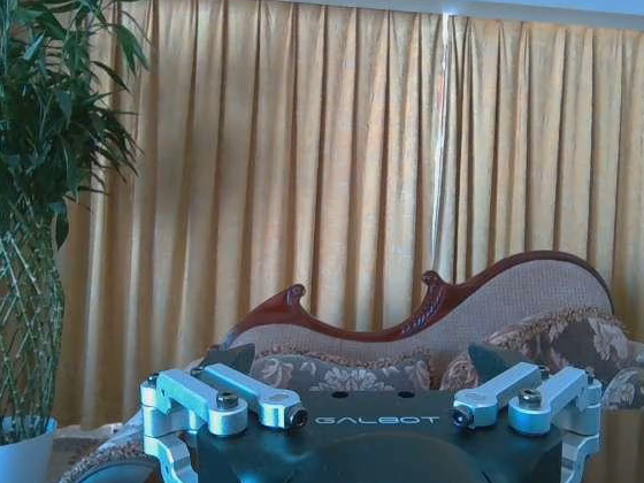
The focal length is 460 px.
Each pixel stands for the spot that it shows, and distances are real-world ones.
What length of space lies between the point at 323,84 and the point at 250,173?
0.615 meters

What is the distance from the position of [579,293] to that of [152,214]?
2052mm

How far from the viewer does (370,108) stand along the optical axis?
2.436 meters

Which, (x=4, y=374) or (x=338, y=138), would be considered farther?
(x=338, y=138)

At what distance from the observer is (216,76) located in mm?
2410

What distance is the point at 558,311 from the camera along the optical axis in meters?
1.647

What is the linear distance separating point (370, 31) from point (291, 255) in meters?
1.284

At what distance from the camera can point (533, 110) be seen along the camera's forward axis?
2499 mm

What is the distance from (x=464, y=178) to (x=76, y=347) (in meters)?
2.216

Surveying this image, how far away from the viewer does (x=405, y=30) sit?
2.445 meters

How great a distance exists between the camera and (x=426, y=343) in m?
1.810

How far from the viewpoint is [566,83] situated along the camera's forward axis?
2502mm

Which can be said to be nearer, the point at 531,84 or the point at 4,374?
the point at 4,374

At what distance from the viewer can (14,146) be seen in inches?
62.74

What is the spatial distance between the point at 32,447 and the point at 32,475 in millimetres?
108

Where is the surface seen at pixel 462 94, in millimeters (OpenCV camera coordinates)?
(775, -806, 2466)

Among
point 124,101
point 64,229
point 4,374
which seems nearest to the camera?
point 4,374

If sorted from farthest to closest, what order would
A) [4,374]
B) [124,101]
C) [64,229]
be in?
[124,101] → [64,229] → [4,374]

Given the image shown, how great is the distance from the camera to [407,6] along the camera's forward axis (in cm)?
239.2

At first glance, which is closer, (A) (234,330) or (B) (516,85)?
(A) (234,330)

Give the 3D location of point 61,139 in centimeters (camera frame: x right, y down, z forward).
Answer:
(-91.1, -35.6, 161.8)

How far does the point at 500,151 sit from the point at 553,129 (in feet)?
1.095

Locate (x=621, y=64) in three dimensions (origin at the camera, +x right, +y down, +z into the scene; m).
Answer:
(1.710, -1.009, 2.514)
